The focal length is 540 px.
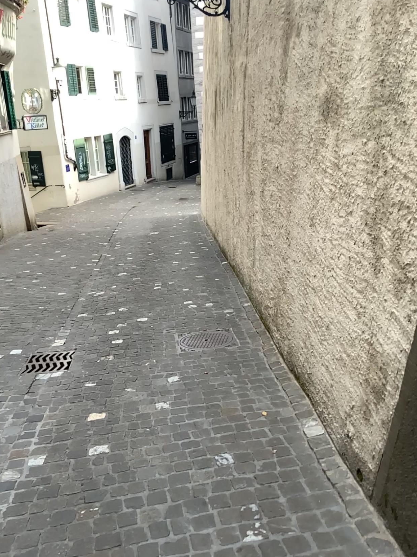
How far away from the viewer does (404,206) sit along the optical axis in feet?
6.03

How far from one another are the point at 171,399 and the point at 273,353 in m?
1.06

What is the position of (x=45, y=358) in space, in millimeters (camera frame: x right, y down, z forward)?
(-1352, 661, 4471)

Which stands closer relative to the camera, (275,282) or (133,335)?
(275,282)

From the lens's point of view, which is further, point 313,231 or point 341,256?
point 313,231

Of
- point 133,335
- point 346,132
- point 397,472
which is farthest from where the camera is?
point 133,335

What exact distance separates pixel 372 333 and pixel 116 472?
143 centimetres

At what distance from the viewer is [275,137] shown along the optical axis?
388cm

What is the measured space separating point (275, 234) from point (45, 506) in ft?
7.88

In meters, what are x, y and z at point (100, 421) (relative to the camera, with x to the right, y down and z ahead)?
(-0.65, 0.86, 3.26)

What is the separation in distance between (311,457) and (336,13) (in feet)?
6.93

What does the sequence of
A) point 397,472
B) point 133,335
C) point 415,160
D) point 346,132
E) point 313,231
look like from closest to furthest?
point 415,160, point 397,472, point 346,132, point 313,231, point 133,335

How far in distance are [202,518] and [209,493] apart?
0.18 meters

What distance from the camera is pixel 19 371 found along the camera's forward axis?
4.23m

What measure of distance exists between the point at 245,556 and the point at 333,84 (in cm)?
208

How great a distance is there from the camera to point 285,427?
9.82 feet

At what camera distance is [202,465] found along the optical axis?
2.67 m

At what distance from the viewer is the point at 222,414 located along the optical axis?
3227mm

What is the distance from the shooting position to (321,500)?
7.56 feet

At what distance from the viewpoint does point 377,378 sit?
210 centimetres

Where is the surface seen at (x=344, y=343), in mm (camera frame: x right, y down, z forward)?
(621, 296, 2483)

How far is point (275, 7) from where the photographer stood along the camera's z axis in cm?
382

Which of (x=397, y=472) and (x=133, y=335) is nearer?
(x=397, y=472)
